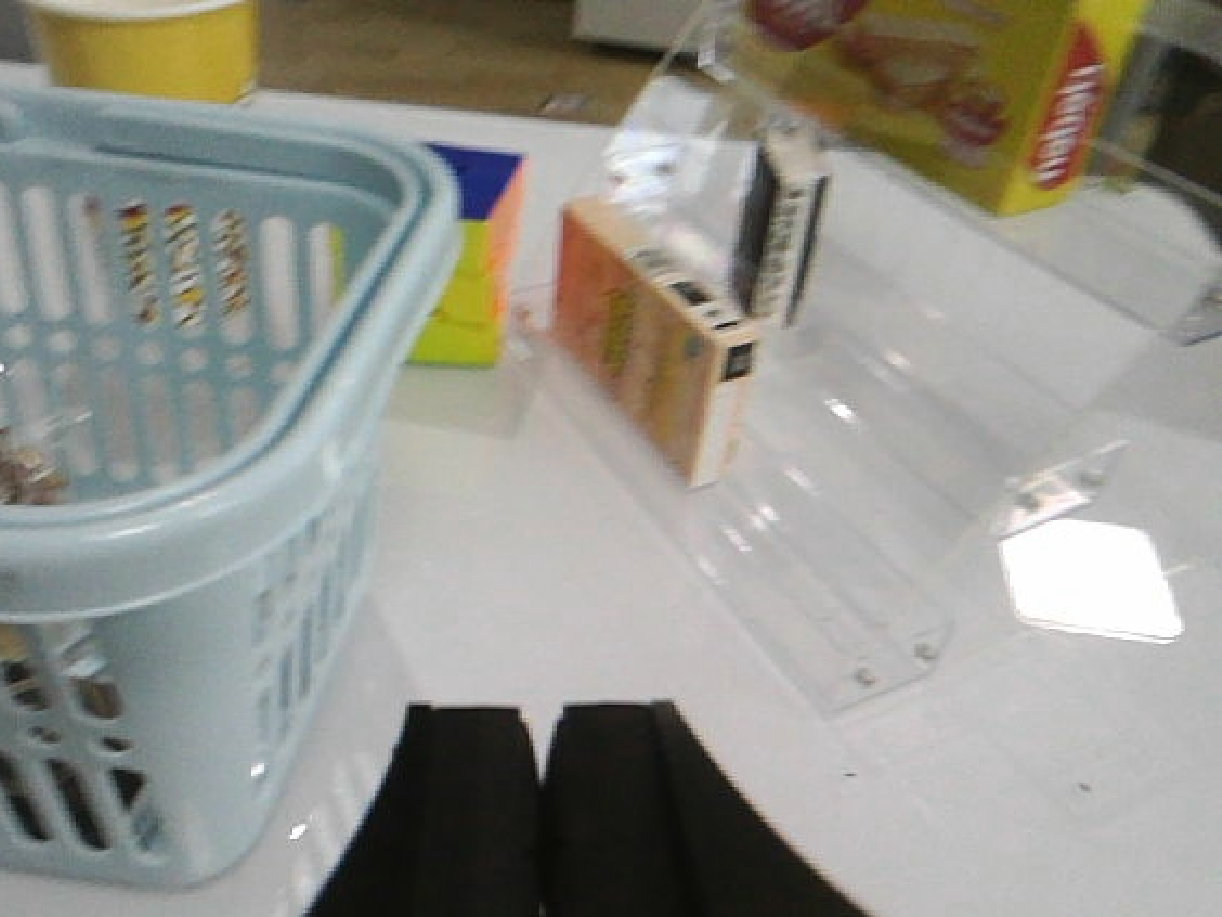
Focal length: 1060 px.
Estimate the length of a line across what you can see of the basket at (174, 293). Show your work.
True size ≈ 26.8 cm
Edges: (96, 878), (150, 101)
Size in pixels = √((150 − 96)² + (878 − 101)²) = 779 px
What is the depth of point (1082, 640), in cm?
46.2
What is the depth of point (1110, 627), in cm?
46.9
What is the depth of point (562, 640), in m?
0.45
